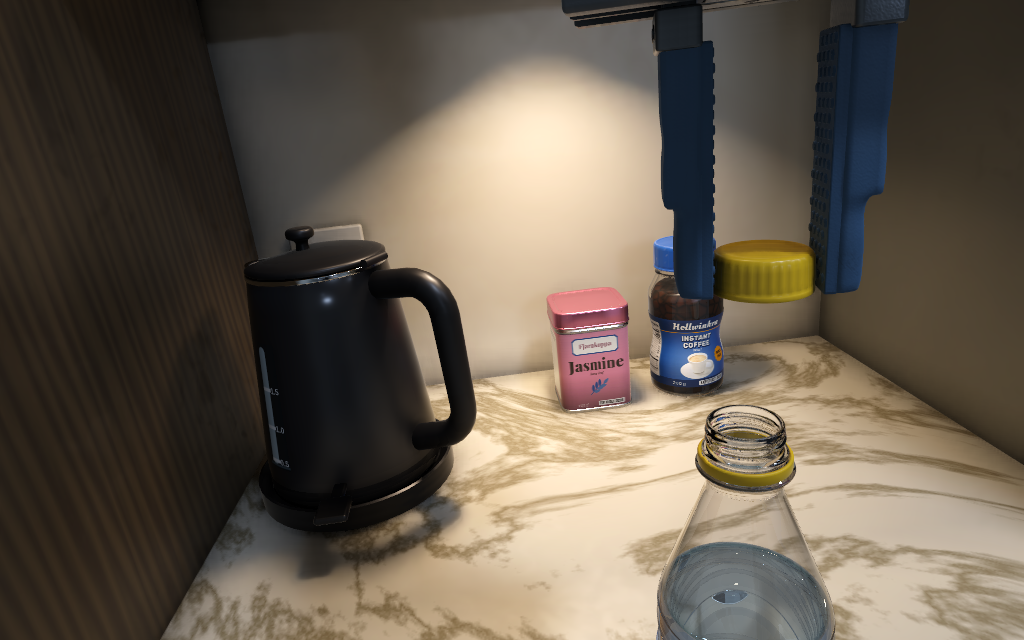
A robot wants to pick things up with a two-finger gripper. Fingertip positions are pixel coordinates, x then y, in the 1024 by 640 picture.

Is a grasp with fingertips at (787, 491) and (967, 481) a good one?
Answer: No

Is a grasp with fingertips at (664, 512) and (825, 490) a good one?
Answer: Yes

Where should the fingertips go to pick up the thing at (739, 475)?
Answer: [[664, 491], [830, 508]]

